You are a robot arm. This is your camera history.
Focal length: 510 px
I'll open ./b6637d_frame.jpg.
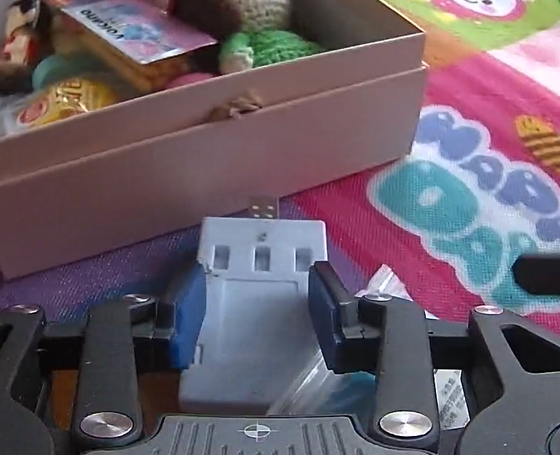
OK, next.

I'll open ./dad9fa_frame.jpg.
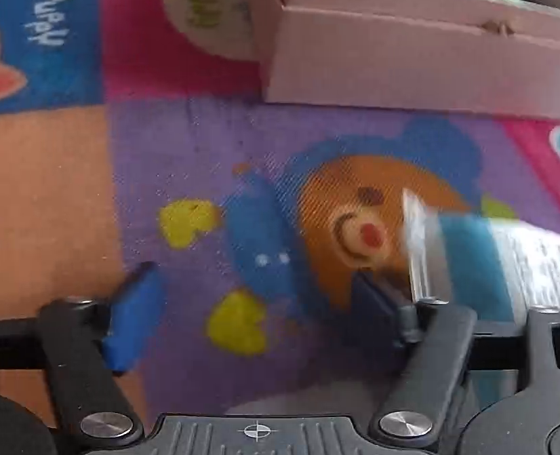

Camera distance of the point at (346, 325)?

17.3 cm

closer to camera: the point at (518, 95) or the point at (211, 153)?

the point at (211, 153)

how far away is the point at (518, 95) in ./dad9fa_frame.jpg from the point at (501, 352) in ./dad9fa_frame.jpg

19.5 cm

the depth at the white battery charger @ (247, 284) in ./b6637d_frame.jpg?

16.3 cm

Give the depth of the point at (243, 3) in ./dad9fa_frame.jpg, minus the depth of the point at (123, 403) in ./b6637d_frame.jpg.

21.6 cm

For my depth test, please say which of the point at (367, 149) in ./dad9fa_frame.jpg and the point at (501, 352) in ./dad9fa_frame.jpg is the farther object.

the point at (367, 149) in ./dad9fa_frame.jpg

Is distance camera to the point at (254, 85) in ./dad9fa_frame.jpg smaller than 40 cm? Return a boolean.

true

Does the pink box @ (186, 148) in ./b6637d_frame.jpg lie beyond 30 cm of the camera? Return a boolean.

false

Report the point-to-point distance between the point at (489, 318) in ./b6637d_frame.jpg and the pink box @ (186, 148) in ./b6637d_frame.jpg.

12.6 cm

